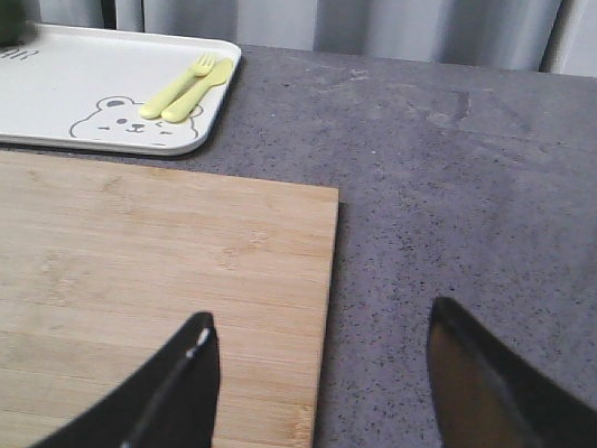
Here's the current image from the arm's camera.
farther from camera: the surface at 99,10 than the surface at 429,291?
Yep
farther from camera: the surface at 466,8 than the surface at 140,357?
Yep
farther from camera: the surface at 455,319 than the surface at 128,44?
Nope
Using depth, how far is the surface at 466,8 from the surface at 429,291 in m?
approx 0.453 meters
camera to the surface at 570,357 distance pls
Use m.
Around 0.337 meters.
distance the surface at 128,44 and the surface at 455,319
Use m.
Close to 0.664 meters.
